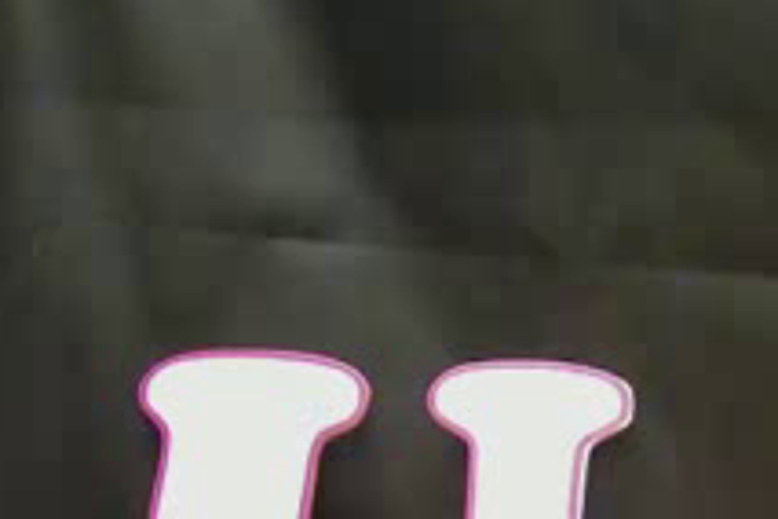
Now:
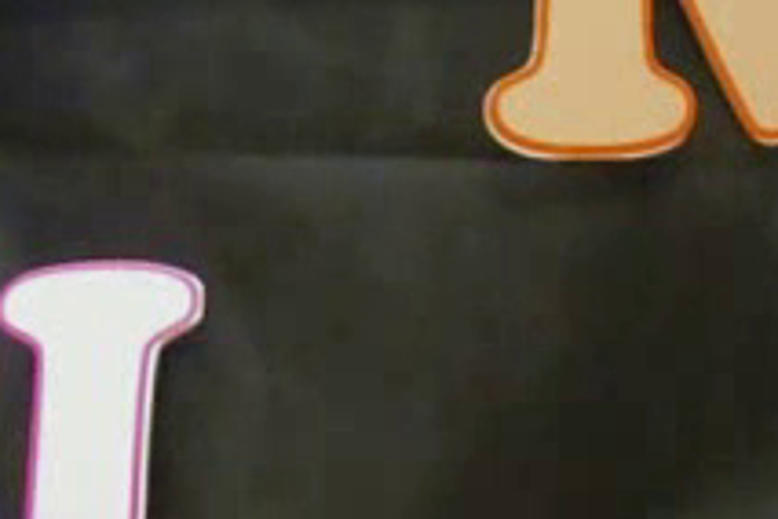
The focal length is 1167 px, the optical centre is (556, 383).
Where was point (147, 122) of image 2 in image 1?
[581, 230]
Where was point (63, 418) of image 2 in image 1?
[495, 508]
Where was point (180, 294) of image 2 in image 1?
[612, 397]
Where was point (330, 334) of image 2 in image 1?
[747, 439]
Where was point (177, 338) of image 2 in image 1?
[607, 438]
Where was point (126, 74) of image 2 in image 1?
[567, 181]
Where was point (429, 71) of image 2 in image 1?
out of view
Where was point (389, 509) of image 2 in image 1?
out of view
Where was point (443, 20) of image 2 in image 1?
out of view
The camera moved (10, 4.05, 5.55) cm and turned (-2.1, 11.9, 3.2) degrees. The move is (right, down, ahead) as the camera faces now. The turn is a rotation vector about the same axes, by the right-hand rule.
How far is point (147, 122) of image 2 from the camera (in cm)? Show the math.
In image 1: (581, 230)
Lens distortion: too large to triangulate
Estimated depth ≈ 61.0 cm
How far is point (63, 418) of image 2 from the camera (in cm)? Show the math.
In image 1: (495, 508)
Lens distortion: too large to triangulate
Estimated depth ≈ 60.2 cm
